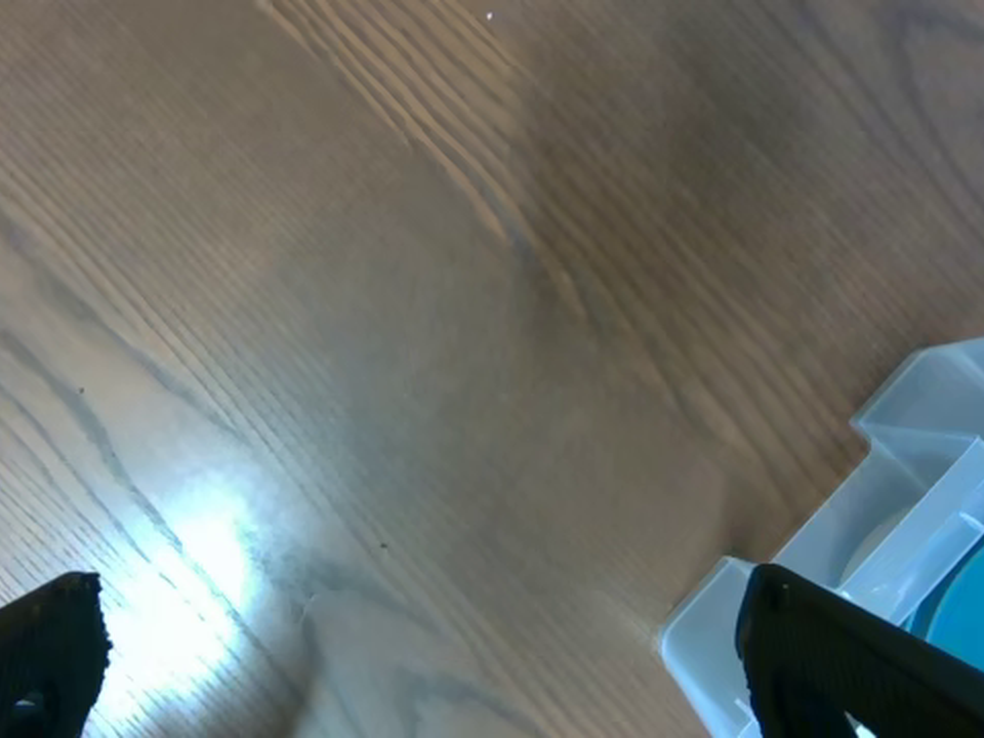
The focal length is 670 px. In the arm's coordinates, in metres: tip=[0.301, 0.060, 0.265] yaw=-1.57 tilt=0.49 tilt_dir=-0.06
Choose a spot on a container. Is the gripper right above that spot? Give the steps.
Container: pixel (958, 423)
Spot straight below the gripper: (388, 448)
Gap right in the image: about 0.285 m
Gap up in the image: about 0.019 m
Image right, in the arm's axes = (cos(yaw), sin(yaw)) = (cos(-1.57), sin(-1.57)) = (0.001, -1.000)
Image up, in the arm's axes = (-sin(yaw), cos(yaw)) = (1.000, 0.001)
Move = gap right * image right + gap up * image up = 0.285 * (0.001, -1.000) + 0.019 * (1.000, 0.001) = (0.019, -0.285) m
New position = tip + move = (0.301, 0.060) + (0.019, -0.285) = (0.320, -0.225) m
Distance to move = sqrt(0.019^2 + (-0.285)^2) = 0.286 m
Lined up (within 0.02 m)? 0.286 >= 0.02, so no
